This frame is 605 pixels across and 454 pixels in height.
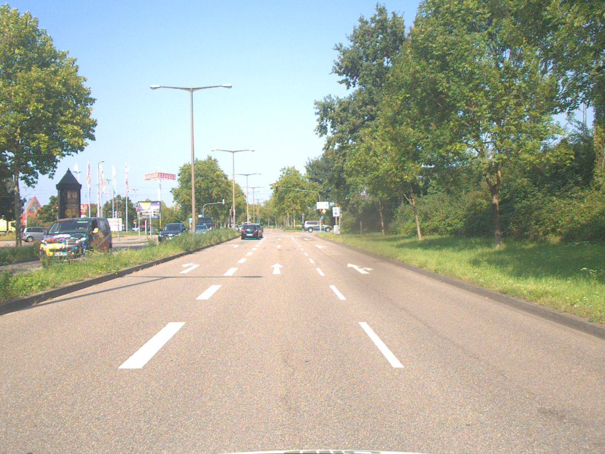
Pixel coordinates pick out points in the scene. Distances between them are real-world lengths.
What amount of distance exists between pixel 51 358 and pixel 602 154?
26.9 meters

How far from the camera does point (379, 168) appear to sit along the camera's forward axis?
3674 centimetres

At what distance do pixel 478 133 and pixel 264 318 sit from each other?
16669 mm

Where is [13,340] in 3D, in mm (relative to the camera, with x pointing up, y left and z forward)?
(-1419, 3802, 8036)

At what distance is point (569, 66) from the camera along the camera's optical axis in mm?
10707

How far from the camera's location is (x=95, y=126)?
3500 centimetres

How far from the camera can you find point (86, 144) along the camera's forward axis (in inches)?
1300

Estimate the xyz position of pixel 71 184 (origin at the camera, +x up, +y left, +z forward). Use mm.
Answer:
(2855, 16166, 42695)

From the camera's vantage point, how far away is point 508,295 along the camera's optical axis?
12.0m

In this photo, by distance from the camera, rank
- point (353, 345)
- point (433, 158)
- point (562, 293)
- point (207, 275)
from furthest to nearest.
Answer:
point (433, 158) > point (207, 275) > point (562, 293) > point (353, 345)

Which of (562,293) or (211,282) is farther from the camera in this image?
(211,282)

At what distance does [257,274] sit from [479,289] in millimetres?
7430

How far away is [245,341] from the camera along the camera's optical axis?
26.8 ft

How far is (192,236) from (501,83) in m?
18.5

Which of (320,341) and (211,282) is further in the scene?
(211,282)

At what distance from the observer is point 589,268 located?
47.9ft

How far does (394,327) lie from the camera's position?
30.1ft

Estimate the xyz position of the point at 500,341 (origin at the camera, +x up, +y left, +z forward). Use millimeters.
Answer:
(-1430, -2596, 8024)

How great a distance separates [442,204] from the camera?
1842 inches

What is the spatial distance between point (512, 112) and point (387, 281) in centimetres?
810

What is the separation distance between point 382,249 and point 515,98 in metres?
8.61

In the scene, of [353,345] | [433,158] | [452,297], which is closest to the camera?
[353,345]

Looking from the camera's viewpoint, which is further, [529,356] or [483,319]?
[483,319]
